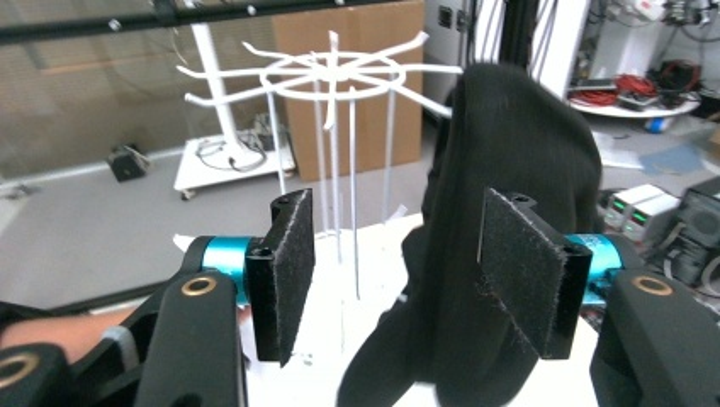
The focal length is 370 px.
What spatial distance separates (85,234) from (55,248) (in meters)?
0.134

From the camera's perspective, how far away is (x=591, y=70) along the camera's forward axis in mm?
2483

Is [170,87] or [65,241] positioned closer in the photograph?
[65,241]

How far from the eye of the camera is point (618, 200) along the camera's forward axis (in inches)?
60.78

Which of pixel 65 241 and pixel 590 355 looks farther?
pixel 65 241

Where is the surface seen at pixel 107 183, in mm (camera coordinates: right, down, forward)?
(-1551, -117, 2259)

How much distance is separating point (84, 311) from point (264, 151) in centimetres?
120.3

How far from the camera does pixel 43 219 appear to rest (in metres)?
2.005

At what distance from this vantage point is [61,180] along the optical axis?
7.698 feet

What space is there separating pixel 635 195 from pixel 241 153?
200.7 cm

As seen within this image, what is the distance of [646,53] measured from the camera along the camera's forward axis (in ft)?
7.572

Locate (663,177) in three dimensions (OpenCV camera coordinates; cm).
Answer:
(155.6, -13.3, 187.7)

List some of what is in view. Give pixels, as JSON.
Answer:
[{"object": "cap", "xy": [510, 134]}]

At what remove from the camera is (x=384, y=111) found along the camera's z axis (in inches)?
77.50

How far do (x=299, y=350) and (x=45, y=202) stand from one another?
240.0 centimetres

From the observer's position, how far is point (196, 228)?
1832mm

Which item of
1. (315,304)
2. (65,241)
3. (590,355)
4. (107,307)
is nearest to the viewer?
(590,355)

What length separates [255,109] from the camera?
2.386 metres
